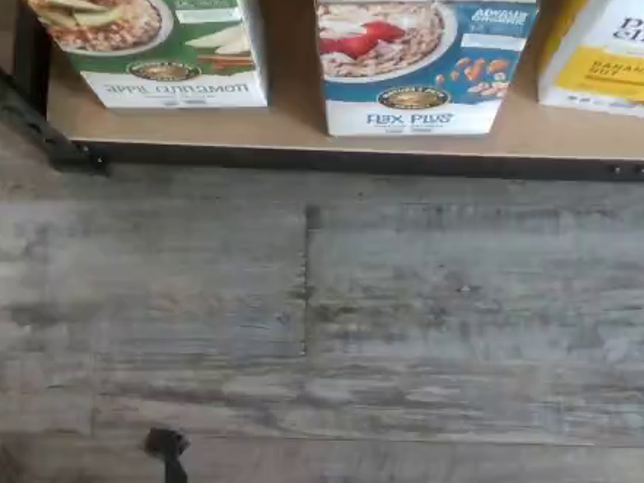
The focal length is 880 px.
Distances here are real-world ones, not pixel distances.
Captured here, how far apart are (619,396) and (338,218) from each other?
0.923 ft

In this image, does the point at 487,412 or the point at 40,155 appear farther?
the point at 40,155

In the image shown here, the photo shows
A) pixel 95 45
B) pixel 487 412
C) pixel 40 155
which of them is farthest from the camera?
pixel 40 155

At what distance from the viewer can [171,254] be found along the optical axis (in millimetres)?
765

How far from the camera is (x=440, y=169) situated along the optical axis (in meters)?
0.742

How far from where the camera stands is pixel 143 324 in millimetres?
756

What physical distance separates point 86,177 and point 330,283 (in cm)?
23.2

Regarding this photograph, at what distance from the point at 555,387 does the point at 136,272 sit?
14.57 inches

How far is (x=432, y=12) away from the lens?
50.6cm

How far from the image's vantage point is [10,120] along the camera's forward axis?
64.3 cm

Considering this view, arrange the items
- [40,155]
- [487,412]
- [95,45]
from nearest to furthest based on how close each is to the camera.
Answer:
[95,45] < [487,412] < [40,155]

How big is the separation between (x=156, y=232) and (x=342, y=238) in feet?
0.526

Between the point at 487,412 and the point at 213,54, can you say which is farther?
the point at 487,412

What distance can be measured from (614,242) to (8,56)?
54.9 centimetres

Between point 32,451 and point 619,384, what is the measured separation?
0.496m

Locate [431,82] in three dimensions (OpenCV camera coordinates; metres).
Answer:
(0.073, -0.105, 0.589)

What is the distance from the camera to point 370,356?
2.425ft

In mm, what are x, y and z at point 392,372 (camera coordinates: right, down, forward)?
(59, 111, 736)

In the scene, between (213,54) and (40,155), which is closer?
(213,54)

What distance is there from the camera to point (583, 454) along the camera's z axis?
2.352 ft

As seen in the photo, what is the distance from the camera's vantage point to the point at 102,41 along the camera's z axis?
57.8 cm

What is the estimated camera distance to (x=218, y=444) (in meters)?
0.735

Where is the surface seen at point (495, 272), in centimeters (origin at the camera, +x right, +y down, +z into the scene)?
(14.9, 2.6, 74.6)
